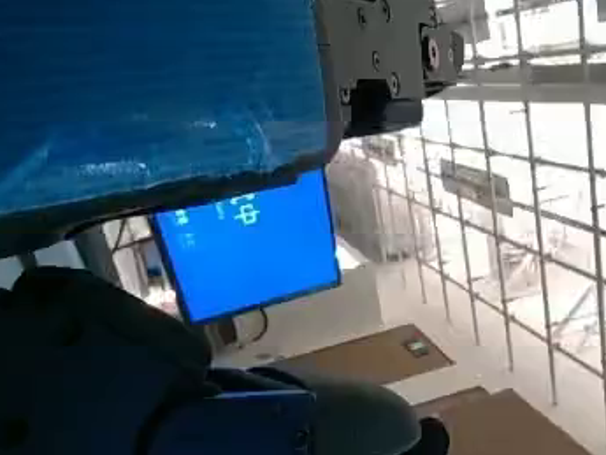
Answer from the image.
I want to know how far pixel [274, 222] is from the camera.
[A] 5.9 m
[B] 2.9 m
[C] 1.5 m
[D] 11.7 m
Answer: [C] 1.5 m
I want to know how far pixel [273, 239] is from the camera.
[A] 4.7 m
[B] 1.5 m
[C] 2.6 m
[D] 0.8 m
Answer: [B] 1.5 m
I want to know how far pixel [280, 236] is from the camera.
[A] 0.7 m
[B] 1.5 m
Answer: [B] 1.5 m
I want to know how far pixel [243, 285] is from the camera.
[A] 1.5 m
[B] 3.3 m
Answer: [A] 1.5 m
